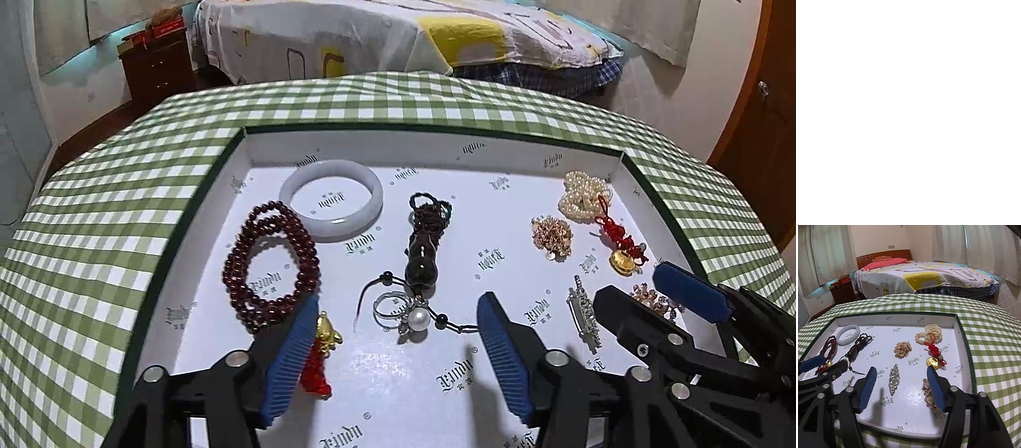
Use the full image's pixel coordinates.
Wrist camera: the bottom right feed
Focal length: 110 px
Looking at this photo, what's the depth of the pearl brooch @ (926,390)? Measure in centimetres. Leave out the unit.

12.3

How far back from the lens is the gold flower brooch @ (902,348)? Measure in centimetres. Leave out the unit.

18.0

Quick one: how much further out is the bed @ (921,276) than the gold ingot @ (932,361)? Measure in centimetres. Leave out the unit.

29.3

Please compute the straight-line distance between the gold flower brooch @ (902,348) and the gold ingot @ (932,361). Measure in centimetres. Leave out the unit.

5.6

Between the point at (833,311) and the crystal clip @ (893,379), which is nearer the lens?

crystal clip @ (893,379)

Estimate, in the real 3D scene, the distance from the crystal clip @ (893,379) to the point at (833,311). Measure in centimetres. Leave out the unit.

42.1

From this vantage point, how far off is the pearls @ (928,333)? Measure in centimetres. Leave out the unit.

18.7

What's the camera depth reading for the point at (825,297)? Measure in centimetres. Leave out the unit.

165.4

